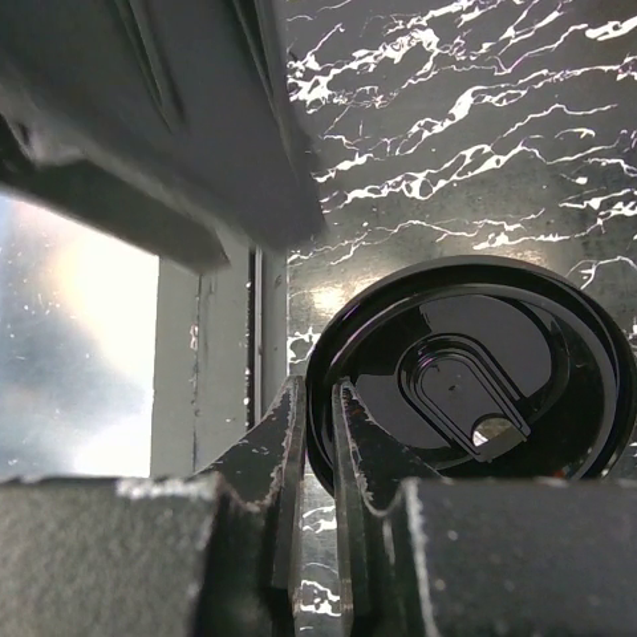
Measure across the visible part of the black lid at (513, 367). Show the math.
True size ≈ 9.2 cm
Edges: (308, 378), (634, 361)
Apparent size = √((634 - 308)² + (378 - 361)²) = 326 px
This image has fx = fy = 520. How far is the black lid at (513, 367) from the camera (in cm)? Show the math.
Depth = focal length · true size / apparent size = 520 · 9.2 / 326 = 14.7 cm
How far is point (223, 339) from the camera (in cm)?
51.4
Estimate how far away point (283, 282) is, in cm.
49.8
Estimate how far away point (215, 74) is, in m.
0.096
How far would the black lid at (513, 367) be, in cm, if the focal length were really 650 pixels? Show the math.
Depth = focal length · true size / apparent size = 650 · 9.2 / 326 = 18.3 cm
